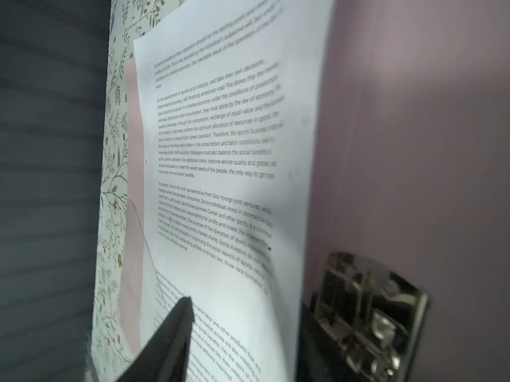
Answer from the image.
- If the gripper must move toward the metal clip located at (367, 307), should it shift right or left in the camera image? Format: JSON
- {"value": "right"}
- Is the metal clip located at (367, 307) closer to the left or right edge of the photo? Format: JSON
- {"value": "right"}
